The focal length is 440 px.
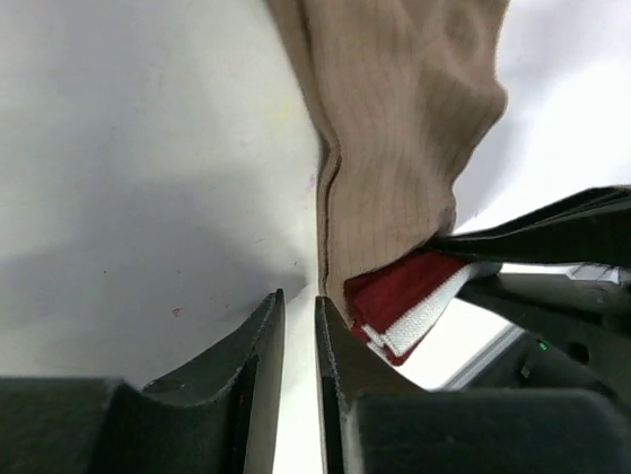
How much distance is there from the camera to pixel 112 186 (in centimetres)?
10.1

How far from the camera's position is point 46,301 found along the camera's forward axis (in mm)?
100

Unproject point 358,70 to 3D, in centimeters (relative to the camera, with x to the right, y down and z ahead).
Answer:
(1.3, -5.0, 13.4)

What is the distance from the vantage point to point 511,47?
0.664ft

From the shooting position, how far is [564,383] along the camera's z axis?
1.250 ft

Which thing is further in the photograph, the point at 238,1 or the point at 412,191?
the point at 412,191

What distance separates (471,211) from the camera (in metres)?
0.239

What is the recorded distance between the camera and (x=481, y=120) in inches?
6.53

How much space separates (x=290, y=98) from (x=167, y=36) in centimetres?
3.9

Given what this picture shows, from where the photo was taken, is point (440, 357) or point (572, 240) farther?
point (440, 357)

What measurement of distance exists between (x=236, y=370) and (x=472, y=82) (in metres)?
0.135

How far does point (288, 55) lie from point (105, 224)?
0.065 m

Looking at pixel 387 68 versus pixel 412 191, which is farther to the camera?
pixel 412 191

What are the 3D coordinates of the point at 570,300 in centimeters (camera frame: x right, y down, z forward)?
(8.6, 2.1, 14.6)

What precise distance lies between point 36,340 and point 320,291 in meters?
0.096

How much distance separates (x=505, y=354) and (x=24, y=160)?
0.384 meters

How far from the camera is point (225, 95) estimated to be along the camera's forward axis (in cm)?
11.2

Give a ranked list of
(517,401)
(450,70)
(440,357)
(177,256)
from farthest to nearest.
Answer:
(440,357), (450,70), (177,256), (517,401)

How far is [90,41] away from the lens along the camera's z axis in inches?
3.44

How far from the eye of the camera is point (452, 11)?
153 millimetres

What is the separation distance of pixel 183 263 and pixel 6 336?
0.144ft

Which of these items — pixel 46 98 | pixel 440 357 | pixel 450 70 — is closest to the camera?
pixel 46 98

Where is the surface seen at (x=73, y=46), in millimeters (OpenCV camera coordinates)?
(-47, -37, 86)
